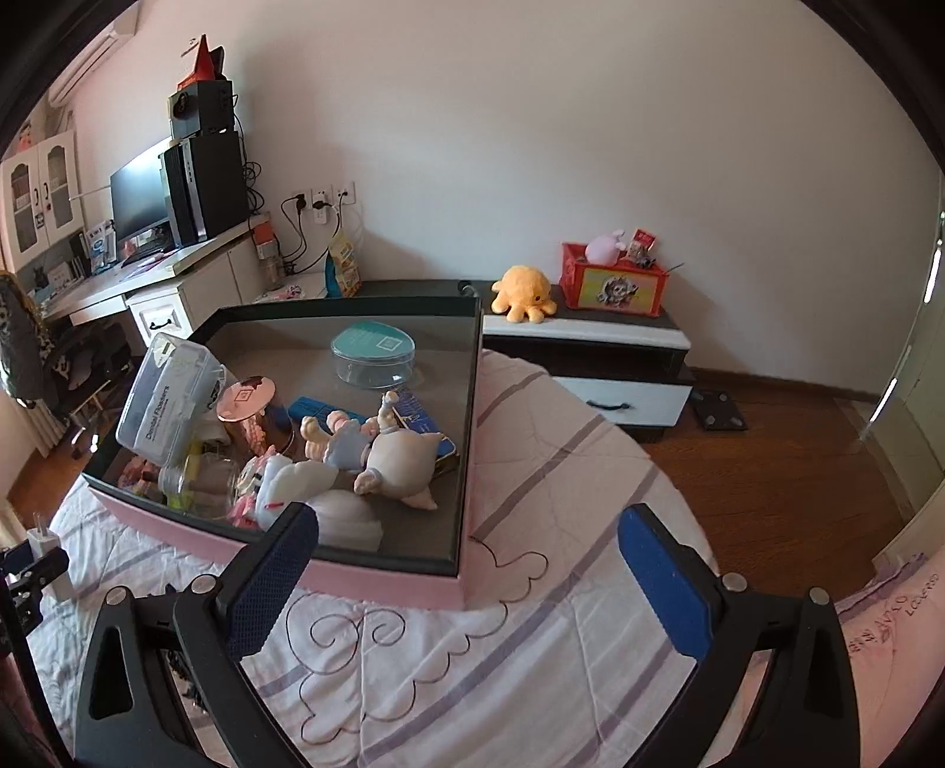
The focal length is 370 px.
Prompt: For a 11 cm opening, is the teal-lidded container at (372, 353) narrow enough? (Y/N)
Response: Y.

